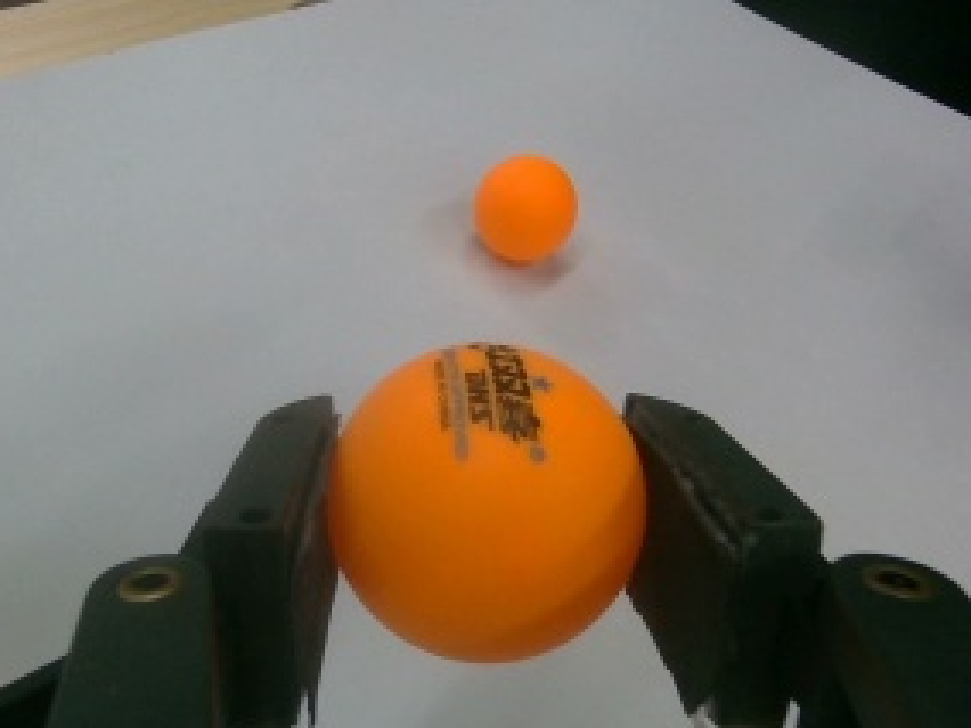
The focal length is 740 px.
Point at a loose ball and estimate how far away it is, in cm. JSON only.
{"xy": [524, 210], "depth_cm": 27.3}
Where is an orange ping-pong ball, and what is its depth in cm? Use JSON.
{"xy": [487, 500], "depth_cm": 6.7}
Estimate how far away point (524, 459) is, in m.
0.068
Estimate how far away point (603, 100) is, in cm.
39.4
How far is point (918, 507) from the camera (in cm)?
25.3
